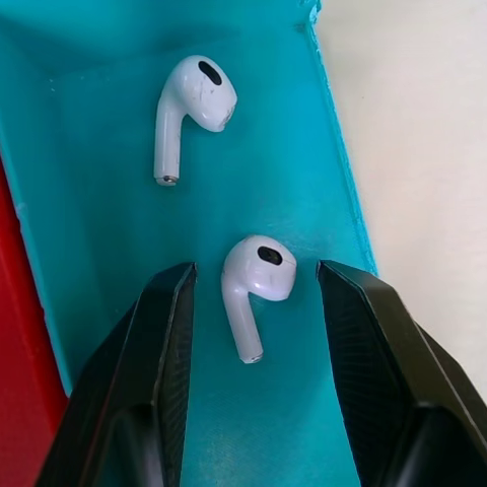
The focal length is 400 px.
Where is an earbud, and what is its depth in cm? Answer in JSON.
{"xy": [200, 91], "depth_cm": 9.8}
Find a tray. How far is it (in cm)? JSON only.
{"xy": [73, 71], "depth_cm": 10.6}
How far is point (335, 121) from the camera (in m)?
0.111
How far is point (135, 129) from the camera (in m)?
0.109
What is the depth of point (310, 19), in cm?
10.8
